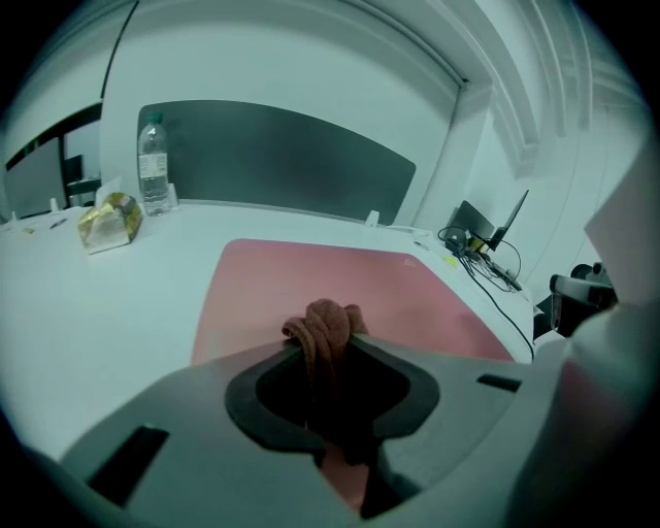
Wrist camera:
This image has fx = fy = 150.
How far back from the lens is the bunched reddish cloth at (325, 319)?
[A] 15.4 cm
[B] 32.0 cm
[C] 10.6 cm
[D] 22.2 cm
[C]
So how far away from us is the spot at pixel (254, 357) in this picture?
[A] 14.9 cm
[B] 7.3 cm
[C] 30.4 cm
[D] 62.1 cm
[B]
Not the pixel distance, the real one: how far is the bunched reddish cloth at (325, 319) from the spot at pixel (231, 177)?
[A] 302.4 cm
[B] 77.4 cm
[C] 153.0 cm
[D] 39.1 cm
[D]
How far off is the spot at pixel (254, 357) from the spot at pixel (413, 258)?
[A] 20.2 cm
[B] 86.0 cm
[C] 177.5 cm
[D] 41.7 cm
[D]
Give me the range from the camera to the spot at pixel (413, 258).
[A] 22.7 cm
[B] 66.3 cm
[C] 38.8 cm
[C]
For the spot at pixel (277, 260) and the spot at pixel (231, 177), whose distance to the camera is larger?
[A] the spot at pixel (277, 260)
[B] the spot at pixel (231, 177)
[B]
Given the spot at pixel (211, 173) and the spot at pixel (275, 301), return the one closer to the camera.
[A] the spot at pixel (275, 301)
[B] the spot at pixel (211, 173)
[A]
